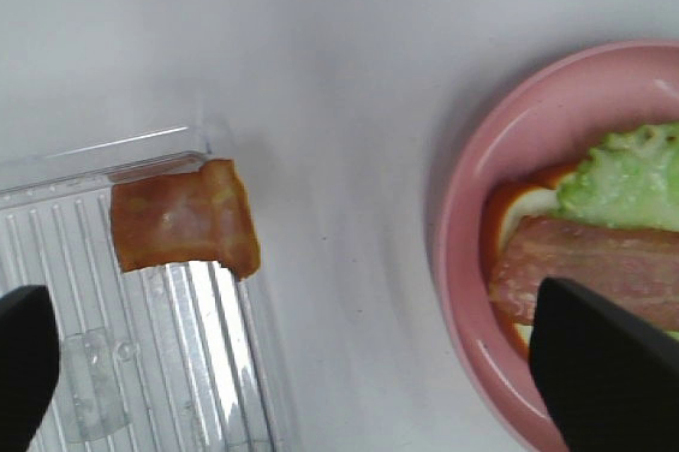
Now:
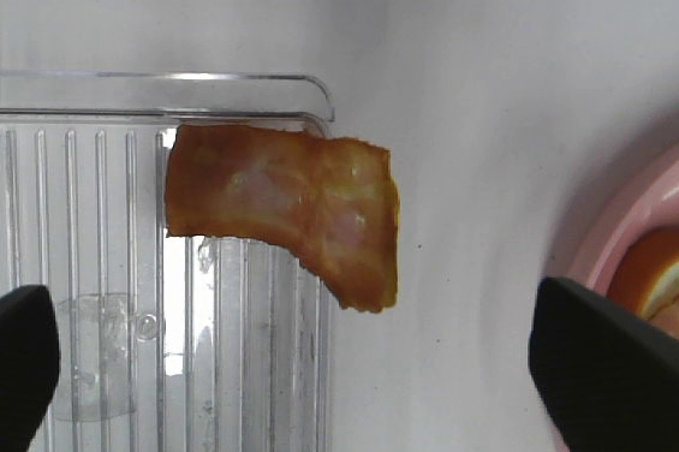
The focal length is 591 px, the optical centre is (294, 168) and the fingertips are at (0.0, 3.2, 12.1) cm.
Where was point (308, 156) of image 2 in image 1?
[203, 184]
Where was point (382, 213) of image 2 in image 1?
[237, 202]
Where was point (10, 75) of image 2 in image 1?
out of view
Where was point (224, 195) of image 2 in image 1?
[159, 231]
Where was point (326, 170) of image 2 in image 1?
[209, 187]
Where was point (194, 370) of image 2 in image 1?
[169, 378]
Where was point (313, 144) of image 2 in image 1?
[200, 173]
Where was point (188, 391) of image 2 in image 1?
[168, 395]
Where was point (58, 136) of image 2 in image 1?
[23, 215]
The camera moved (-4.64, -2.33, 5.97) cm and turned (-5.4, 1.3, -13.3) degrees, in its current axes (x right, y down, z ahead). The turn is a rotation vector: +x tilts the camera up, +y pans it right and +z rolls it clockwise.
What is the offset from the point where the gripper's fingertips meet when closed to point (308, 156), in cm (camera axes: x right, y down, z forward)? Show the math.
Match in image 1: (203, 184)
Lens distortion: small
Corrected for the turn = (203, 184) rotated by (5.4, -1.3, 13.3) degrees = (194, 106)
Shift in x = 194 − 308 = -114 px
Pixels from centre = 194 − 294 = -100 px
Depth = (focal length × move right − pixels from centre × move ahead) / shift = (591 × (-4.64) − (-100) × 5.97) / (-114) = (-2742.24 − (-597)) / (-114) = -2145.24 / (-114) = 18.8 cm
Right of the camera = (x − centre x) × depth / focal length = (308 − 294) × 18.8 / 591 = 0.4 cm
Down from the camera = (y − centre y) × depth / focal length = (156 − 168) × 18.8 / 591 = -0.4 cm
From the fingertips = (right, down, depth) − fingertips = (0.4, -0.4, 18.8) − (0.0, 3.2, 12.1) = (0.4, -3.6, 6.7) cm
Between the fingers? no
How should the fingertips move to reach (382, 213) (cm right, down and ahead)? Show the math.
Match in image 1: (237, 202)
Lens distortion: small
Corrected for the turn = (237, 202) rotated by (5.4, -1.3, 13.3) degrees = (224, 131)
Shift in x = 224 − 382 = -158 px
Pixels from centre = 224 − 294 = -70 px
Depth = (focal length × move right − pixels from centre × move ahead) / shift = (591 × (-4.64) − (-70) × 5.97) / (-158) = (-2742.24 − (-417.9)) / (-158) = -2324.34 / (-158) = 14.7 cm
Right of the camera = (x − centre x) × depth / focal length = (382 − 294) × 14.7 / 591 = 2.2 cm
Down from the camera = (y − centre y) × depth / focal length = (213 − 168) × 14.7 / 591 = 1.1 cm
From the fingertips = (right, down, depth) − fingertips = (2.2, 1.1, 14.7) − (0.0, 3.2, 12.1) = (2.2, -2.1, 2.6) cm
Between the fingers? no
